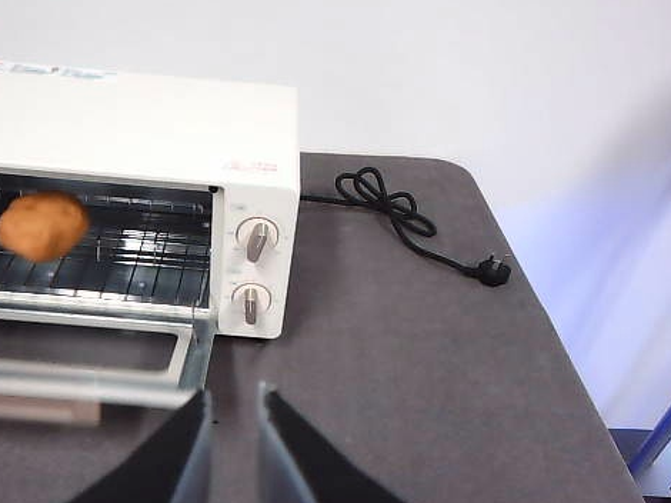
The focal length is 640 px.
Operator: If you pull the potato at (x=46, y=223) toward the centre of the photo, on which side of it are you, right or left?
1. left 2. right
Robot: 2.
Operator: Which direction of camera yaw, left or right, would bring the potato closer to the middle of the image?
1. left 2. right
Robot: 1.
